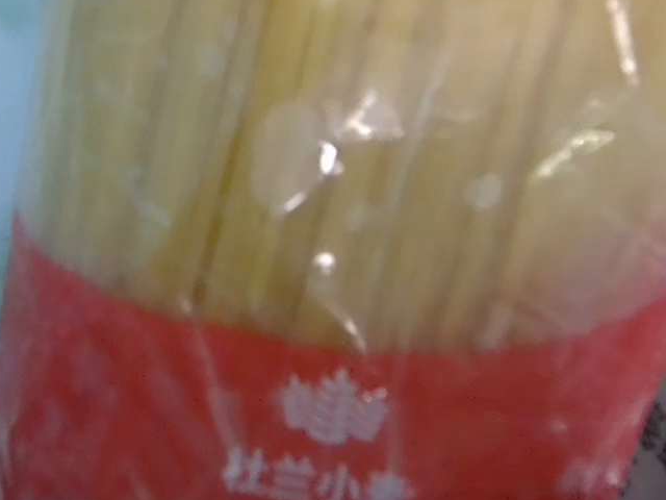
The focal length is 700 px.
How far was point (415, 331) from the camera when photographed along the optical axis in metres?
0.075

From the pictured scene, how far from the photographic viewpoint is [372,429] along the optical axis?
3.03 inches

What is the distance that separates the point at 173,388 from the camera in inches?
2.83

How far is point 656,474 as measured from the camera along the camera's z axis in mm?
116

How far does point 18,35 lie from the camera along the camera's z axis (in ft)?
0.281

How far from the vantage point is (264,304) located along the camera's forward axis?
0.071 m

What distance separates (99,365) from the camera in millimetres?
72

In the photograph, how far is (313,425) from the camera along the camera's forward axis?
75mm

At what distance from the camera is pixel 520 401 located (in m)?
0.081
